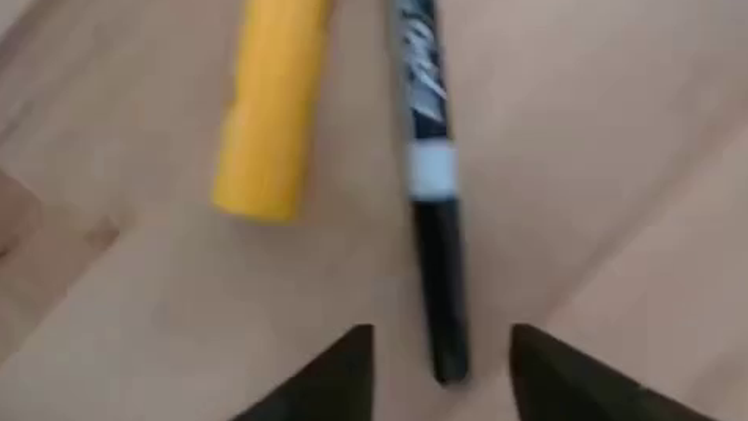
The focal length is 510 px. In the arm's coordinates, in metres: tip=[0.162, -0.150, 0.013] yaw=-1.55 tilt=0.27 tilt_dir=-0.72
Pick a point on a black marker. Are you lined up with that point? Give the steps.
Black marker: at (431, 211)
Going straight down, the gripper lands at: (428, 329)
Error right in the picture ≈ 0.000 m
Error up in the picture ≈ 0.029 m
Picture right, in the arm's axes = (cos(yaw), sin(yaw)) = (cos(-1.55), sin(-1.55)) = (0.021, -1.000)
Picture up, in the arm's axes = (-sin(yaw), cos(yaw)) = (1.000, 0.021)
Move = error right × picture right + error up × picture up = 0.000 × (0.021, -1.000) + 0.029 × (1.000, 0.021) = (0.029, 0.001) m
Target = tip + move = (0.162, -0.150) + (0.029, 0.001) = (0.191, -0.149) m
Length of the move = √(0.029² + 0.001²) = 0.029 m
Lined up (within 0.02 m)? 0.029 ≥ 0.02, so no
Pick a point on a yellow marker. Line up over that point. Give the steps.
Yellow marker: at (274, 101)
Going straight down, the gripper lands at: (428, 329)
Error right in the picture ≈ -0.035 m
Error up in the picture ≈ 0.053 m
Picture right, in the arm's axes = (cos(yaw), sin(yaw)) = (cos(-1.55), sin(-1.55)) = (0.021, -1.000)
Picture up, in the arm's axes = (-sin(yaw), cos(yaw)) = (1.000, 0.021)
Move = error right × picture right + error up × picture up = -0.035 × (0.021, -1.000) + 0.053 × (1.000, 0.021) = (0.052, 0.036) m
Target = tip + move = (0.162, -0.150) + (0.052, 0.036) = (0.214, -0.114) m
Length of the move = √(0.052² + 0.036²) = 0.063 m
Lined up before moving (within 0.02 m)? 0.063 ≥ 0.02, so no
